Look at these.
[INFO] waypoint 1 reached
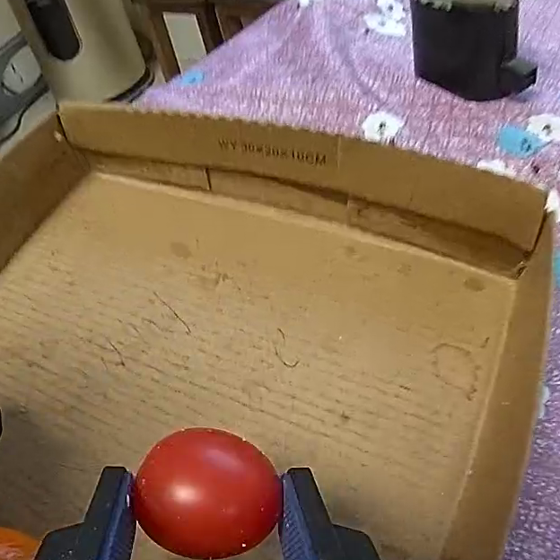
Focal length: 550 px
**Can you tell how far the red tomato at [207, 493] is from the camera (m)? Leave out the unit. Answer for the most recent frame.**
0.11

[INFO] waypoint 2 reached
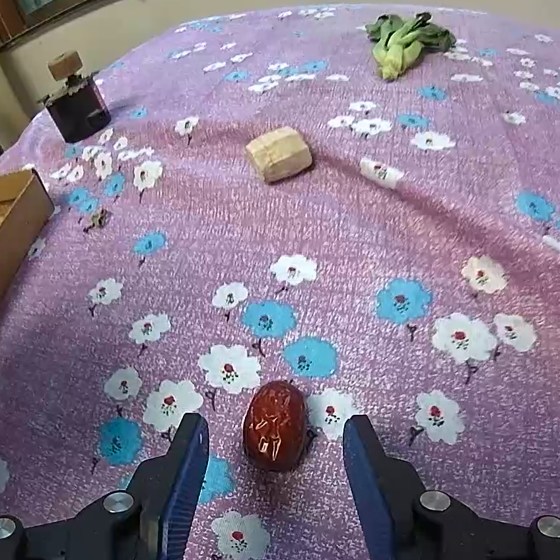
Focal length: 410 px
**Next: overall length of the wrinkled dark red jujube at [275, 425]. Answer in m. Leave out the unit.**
0.03

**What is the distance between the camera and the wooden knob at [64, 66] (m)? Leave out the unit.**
0.30

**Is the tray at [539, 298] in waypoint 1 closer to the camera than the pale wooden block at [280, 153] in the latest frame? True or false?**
true

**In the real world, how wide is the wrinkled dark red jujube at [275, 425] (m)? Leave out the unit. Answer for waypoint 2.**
0.02

